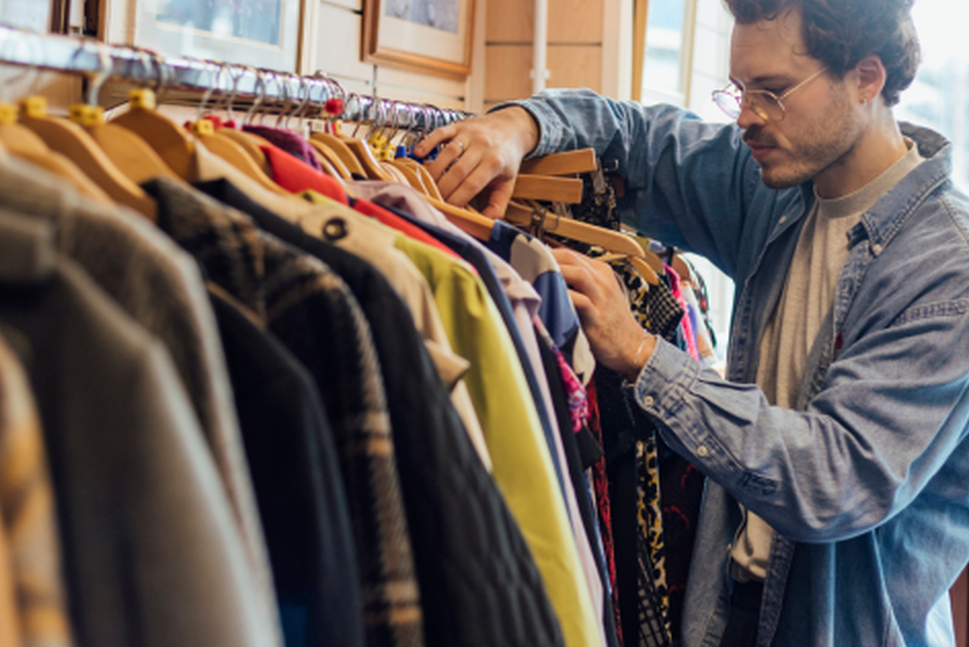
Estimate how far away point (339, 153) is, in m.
1.14
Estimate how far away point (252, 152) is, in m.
0.94
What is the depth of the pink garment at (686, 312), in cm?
141.6
